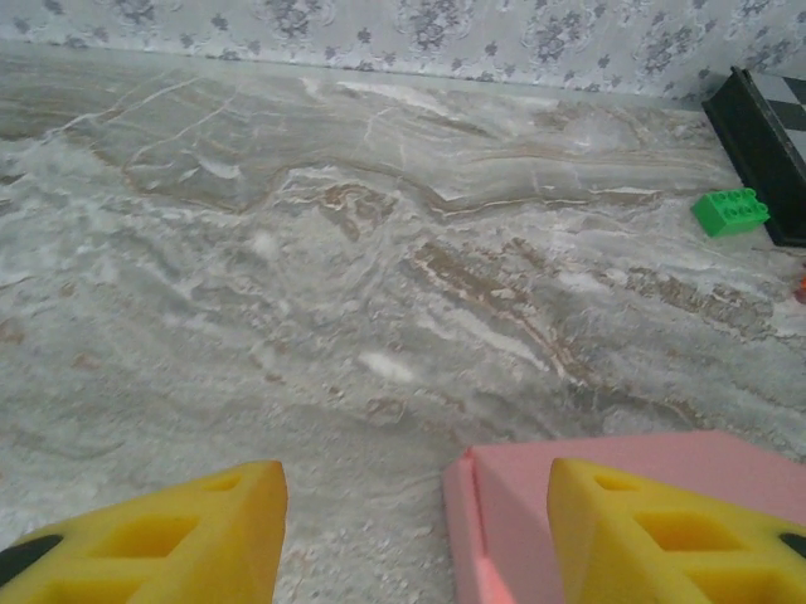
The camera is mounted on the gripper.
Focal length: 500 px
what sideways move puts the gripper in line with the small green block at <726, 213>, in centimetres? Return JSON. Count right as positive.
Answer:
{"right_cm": 24.6}
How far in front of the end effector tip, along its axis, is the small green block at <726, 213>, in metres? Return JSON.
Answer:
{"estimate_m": 0.314}
